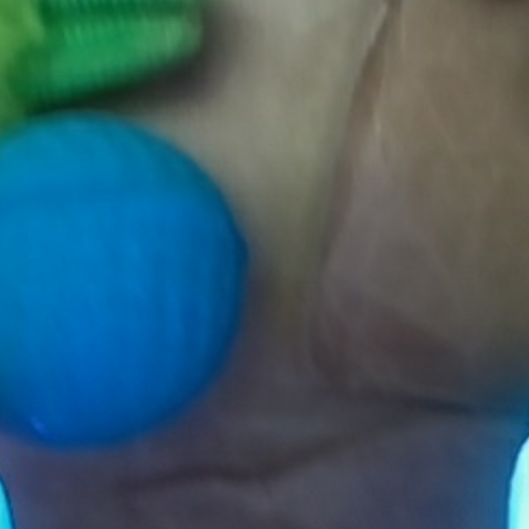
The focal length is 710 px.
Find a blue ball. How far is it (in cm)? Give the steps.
Position in the image: (80, 278)
Opposite edges: (29, 435), (132, 125)
Apparent span = √((132 − 29)² + (435 − 125)²) = 327 px
Physical span ≈ 3.8 cm
Depth = focal length × physical span / apparent span = 710 × 3.8 / 327 = 8.3 cm
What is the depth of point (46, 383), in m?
0.078
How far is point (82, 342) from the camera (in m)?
0.077
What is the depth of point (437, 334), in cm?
10.5
